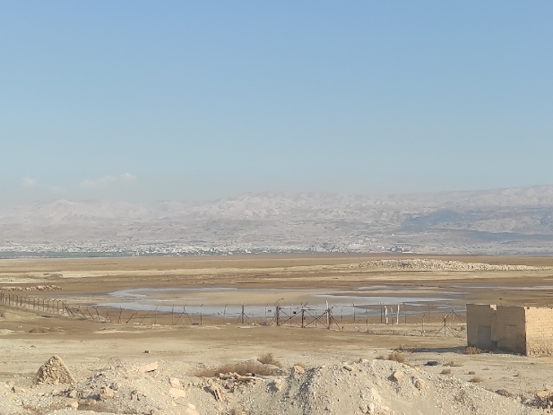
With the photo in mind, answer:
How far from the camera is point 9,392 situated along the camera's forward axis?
19396 mm

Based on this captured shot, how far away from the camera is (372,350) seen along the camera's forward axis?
38.0 meters

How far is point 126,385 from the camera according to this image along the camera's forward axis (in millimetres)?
18153

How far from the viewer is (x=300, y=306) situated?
71.6 metres

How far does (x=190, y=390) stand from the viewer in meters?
19.2

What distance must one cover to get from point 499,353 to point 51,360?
18956mm

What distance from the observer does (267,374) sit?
898 inches

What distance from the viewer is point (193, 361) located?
33.7m

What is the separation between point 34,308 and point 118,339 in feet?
90.5

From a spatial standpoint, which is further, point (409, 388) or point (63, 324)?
point (63, 324)

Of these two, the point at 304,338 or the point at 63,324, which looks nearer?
the point at 304,338

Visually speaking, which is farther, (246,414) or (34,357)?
(34,357)

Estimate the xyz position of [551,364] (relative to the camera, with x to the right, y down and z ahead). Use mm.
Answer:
(9903, 5666, 31516)

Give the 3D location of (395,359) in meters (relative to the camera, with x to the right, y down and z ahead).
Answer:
(3.99, 5.06, 29.62)

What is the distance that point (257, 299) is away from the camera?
80351 millimetres

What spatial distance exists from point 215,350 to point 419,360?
9138 mm

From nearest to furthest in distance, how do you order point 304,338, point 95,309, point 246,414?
point 246,414, point 304,338, point 95,309

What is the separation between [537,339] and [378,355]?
6216 mm

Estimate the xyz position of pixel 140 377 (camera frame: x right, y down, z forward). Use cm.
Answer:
(-274, 348, 1897)

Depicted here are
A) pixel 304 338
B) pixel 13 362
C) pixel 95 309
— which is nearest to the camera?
pixel 13 362

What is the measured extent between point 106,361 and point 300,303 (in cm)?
4319

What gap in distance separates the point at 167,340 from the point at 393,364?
23704mm

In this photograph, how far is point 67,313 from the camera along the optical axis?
65.6m
